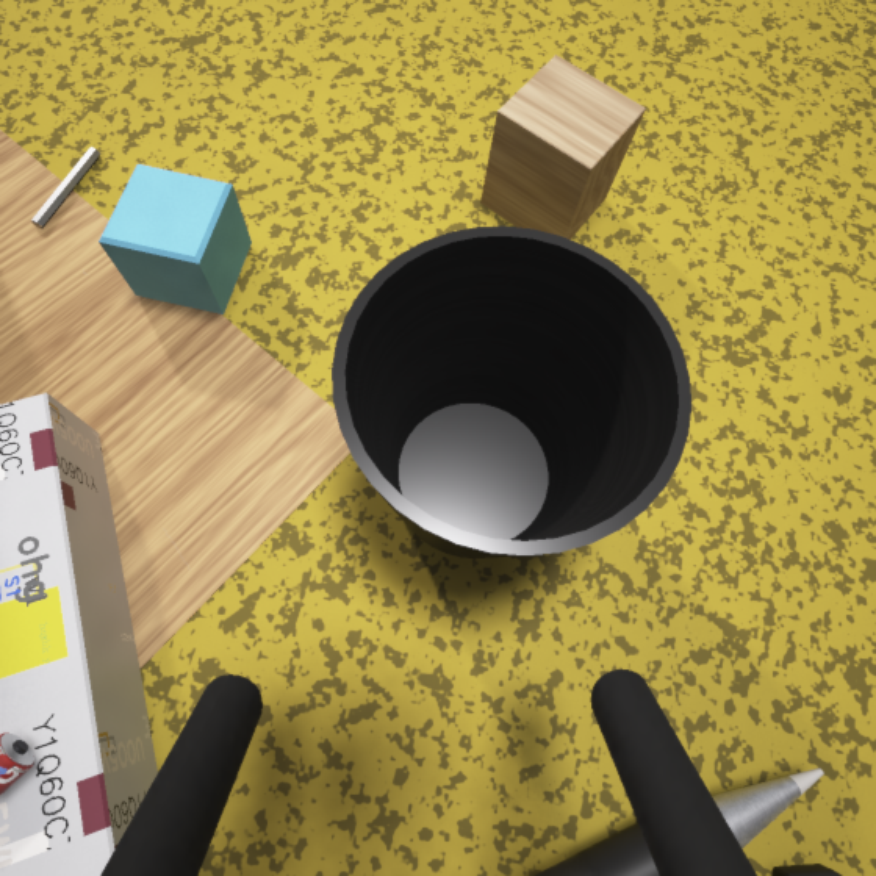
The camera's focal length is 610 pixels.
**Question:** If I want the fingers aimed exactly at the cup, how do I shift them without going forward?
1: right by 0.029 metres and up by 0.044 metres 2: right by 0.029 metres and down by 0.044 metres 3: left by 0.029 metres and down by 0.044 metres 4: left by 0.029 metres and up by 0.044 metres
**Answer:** 1

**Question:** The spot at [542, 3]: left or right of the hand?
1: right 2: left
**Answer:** 1

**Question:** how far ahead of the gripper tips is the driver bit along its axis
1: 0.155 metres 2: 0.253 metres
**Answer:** 1

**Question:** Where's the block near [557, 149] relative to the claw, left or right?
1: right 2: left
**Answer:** 1

